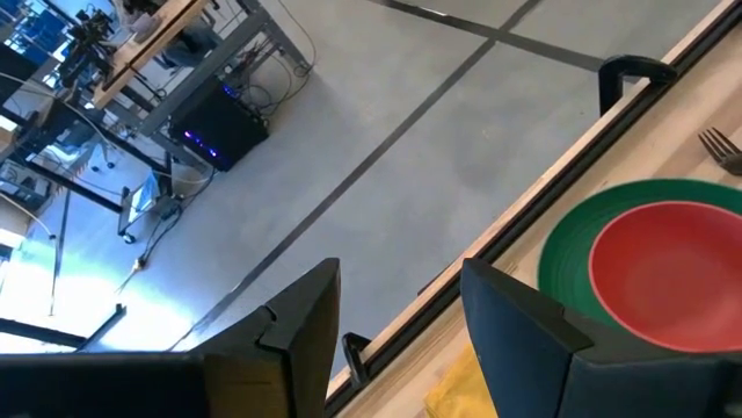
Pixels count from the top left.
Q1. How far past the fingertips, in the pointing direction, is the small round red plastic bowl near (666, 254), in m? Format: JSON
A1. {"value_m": 0.262}

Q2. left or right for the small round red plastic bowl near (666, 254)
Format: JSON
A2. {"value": "right"}

